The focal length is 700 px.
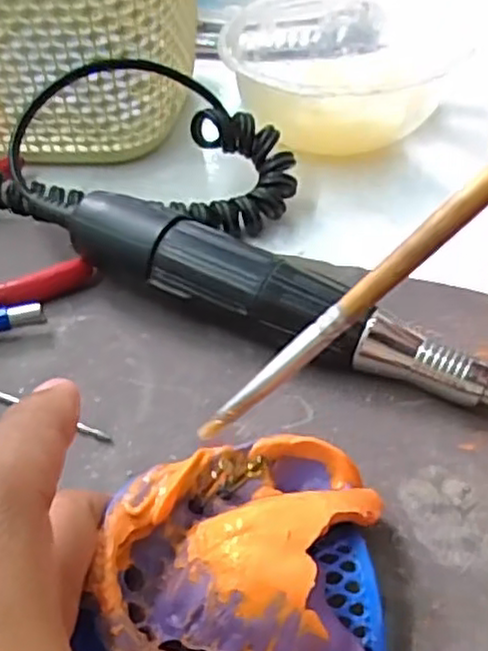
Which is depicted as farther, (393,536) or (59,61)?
(59,61)

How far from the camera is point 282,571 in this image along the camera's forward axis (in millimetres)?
141

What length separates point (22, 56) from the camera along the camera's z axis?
0.27 m

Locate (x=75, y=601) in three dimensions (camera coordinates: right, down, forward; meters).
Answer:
(-0.032, 0.053, 0.129)

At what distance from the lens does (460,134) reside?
1.089 feet

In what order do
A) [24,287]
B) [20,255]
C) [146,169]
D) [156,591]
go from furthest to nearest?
[146,169] > [20,255] > [24,287] > [156,591]

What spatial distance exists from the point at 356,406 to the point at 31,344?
4.24 inches

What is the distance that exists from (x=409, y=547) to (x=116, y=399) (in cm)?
9.4

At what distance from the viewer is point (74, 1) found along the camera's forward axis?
0.26 meters

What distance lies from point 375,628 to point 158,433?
8.1 centimetres

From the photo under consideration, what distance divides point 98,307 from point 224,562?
0.13 meters

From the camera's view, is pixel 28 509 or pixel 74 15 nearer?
pixel 28 509

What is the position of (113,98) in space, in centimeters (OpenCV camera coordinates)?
(-5.3, -9.1, 28.7)

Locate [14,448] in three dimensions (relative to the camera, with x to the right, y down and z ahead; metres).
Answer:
(-0.038, 0.020, 0.111)

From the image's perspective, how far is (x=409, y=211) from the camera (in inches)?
11.38

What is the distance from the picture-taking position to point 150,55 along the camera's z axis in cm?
28.4

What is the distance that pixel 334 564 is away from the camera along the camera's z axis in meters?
0.16

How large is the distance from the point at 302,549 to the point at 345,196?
0.18 m

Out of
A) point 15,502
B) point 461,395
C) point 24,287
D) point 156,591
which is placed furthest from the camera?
point 24,287

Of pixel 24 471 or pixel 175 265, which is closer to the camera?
pixel 24 471

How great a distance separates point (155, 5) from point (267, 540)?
0.696 ft

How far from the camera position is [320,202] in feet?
0.96

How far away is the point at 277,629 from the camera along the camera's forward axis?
5.41 inches
